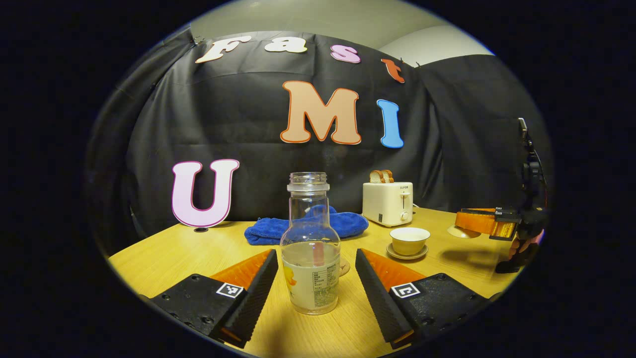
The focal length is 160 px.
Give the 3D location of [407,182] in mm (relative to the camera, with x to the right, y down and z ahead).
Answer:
(309, 4, 500)

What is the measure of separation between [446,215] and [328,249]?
0.680 metres

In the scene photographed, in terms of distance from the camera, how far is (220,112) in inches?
20.84

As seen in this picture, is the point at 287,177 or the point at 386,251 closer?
the point at 386,251

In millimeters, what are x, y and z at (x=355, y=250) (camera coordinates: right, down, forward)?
(85, 186, 342)

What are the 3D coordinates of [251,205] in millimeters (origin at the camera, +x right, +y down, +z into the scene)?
(-280, 110, 610)

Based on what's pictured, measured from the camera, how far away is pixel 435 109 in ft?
2.634

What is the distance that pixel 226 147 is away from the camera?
1.841 feet

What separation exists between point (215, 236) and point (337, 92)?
0.816 meters

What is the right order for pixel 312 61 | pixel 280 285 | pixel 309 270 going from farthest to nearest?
pixel 312 61, pixel 280 285, pixel 309 270

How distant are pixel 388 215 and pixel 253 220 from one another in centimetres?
53.2

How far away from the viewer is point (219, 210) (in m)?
0.500

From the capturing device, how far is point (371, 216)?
0.600m

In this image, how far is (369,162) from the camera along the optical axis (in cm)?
72.9

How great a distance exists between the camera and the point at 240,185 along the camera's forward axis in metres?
0.590

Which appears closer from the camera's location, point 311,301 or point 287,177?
point 311,301

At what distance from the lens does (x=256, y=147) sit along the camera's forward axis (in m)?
0.590

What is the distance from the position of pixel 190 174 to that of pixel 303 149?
0.502 metres

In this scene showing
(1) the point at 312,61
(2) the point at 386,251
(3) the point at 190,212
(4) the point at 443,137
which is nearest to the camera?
(2) the point at 386,251

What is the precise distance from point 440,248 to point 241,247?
494mm

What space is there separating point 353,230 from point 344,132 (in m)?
0.470

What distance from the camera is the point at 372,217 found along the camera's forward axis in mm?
591

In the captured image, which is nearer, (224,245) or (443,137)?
(224,245)
